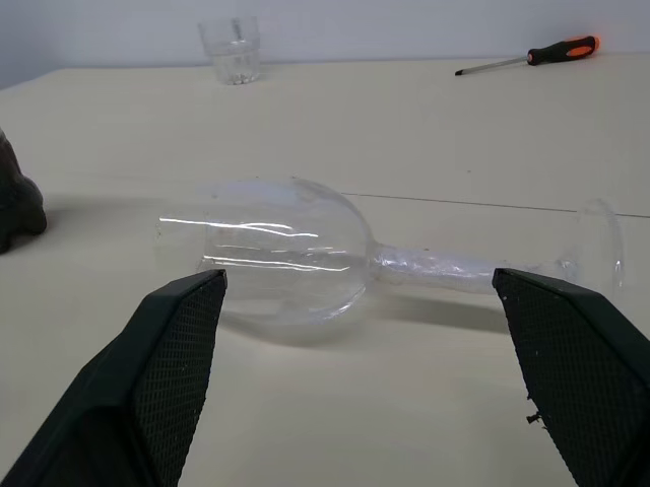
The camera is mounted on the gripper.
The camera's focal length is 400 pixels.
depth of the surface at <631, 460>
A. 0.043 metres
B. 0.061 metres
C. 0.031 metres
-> B
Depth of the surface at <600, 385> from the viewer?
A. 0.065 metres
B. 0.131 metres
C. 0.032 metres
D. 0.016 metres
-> A
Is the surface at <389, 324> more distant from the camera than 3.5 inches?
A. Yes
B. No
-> A
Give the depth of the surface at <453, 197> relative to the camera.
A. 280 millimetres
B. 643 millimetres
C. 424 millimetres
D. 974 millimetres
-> A
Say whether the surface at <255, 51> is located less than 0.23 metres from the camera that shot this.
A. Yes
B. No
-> B
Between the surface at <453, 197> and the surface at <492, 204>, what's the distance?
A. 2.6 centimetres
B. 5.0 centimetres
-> A
